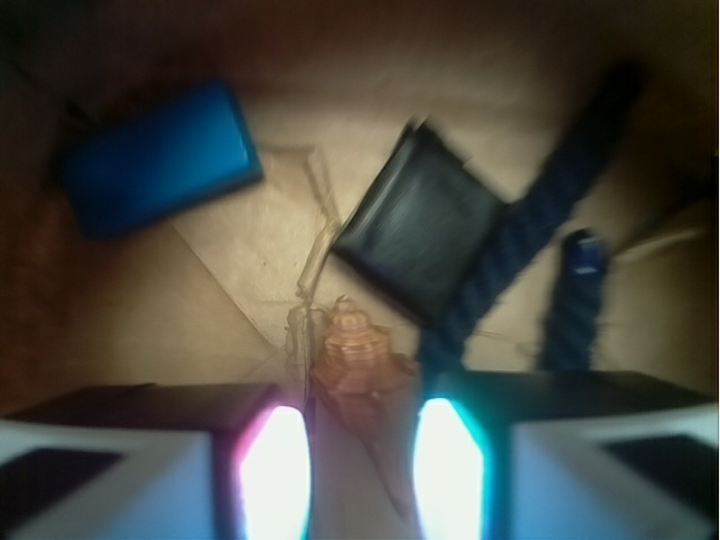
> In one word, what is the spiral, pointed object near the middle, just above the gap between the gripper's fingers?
Seashell
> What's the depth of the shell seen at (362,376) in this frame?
Roughly 11.4 cm
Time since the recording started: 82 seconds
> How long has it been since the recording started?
82 seconds
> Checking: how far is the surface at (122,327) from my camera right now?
Roughly 13.0 cm
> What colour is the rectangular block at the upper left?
Bright blue
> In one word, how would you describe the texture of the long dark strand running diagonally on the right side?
Twisted
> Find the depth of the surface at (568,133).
Roughly 12.7 cm
